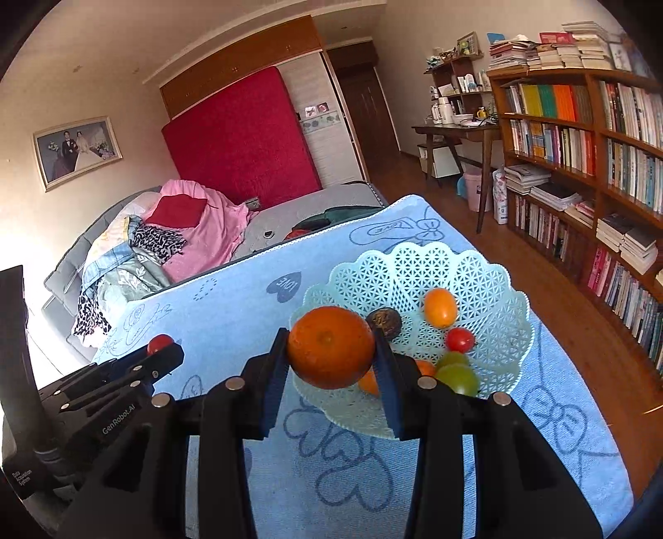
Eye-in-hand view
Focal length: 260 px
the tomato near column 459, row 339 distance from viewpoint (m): 0.20
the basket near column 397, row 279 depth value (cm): 29
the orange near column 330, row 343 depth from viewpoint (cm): 10
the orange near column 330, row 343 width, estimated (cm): 4
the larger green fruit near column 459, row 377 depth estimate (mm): 146
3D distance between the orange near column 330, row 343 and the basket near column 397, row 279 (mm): 205
